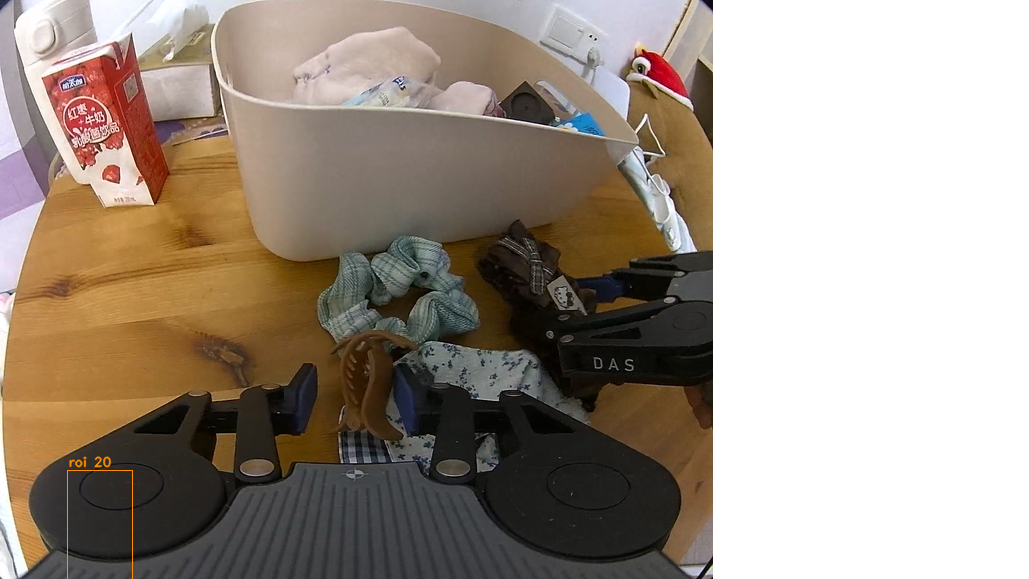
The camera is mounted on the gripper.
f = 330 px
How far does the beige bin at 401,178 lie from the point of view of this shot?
About 14.5 cm from the camera.
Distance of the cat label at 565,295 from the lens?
Somewhere near 16.3 cm.
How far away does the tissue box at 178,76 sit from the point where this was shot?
Around 23.0 cm.
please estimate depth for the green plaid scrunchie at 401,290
It's roughly 18.2 cm from the lens.
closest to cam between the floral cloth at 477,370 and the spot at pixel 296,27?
The floral cloth at 477,370 is the nearer one.
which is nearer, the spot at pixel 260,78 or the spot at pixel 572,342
The spot at pixel 572,342 is closer to the camera.
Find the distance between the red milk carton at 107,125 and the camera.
14.9 cm.
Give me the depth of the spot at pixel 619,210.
Somewhere near 30.9 cm.
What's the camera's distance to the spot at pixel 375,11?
Roughly 21.7 cm.
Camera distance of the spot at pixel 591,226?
Maybe 28.0 cm.
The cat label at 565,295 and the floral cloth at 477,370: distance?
It comes to 6.9 cm.
